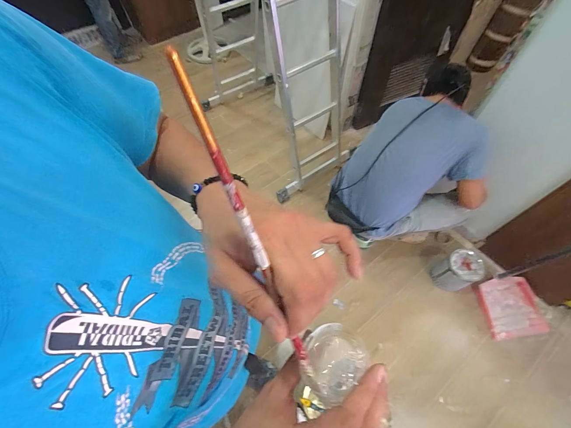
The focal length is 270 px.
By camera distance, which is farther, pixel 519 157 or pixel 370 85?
pixel 370 85

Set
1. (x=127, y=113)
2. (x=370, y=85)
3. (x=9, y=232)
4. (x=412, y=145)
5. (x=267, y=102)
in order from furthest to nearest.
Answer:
(x=267, y=102), (x=370, y=85), (x=412, y=145), (x=127, y=113), (x=9, y=232)

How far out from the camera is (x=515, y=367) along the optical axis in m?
1.238

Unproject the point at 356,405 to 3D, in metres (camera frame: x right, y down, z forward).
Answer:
(0.055, 0.150, 0.209)

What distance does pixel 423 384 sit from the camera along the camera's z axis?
4.018 feet

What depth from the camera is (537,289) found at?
1362 mm

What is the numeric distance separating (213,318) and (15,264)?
0.192 meters

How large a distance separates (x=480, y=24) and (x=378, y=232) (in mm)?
2010

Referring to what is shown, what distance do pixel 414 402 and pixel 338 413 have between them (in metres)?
1.325

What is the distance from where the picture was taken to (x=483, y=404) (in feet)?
3.797

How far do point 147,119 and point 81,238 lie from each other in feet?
0.592

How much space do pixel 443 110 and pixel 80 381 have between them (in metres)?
1.280

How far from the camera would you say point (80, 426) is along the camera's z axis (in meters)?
0.200

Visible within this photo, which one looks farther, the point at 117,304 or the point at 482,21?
the point at 482,21

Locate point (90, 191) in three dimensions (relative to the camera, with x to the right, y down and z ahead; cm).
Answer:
(-15.8, -1.8, 21.7)

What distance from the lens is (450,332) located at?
1.342 meters

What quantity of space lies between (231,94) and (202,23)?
2.283 feet

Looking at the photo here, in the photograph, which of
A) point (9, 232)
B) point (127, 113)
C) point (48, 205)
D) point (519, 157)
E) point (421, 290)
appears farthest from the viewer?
point (421, 290)

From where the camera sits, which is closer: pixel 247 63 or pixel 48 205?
pixel 48 205

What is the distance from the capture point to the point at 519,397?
1175 mm

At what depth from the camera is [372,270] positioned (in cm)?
151.6

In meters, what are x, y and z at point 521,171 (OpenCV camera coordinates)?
(1.067, -0.192, 1.210)

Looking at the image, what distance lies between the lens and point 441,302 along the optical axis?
1.420m
